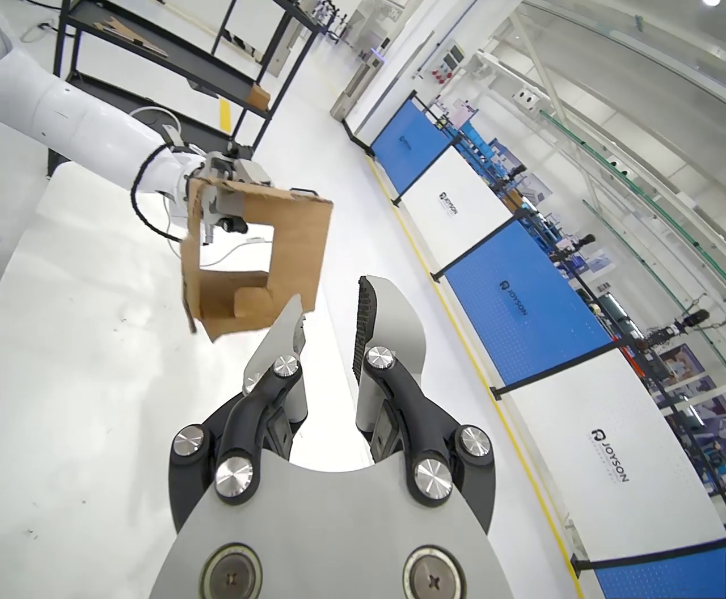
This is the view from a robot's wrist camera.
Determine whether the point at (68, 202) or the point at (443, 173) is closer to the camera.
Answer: point at (68, 202)
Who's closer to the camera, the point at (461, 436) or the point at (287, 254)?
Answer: point at (461, 436)
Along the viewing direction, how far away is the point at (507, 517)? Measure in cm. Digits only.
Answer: 168.5
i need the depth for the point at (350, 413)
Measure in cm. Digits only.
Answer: 58.5
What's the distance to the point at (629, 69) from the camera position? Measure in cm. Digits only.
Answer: 334.6
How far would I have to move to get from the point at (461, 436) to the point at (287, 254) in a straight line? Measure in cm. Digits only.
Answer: 14.5
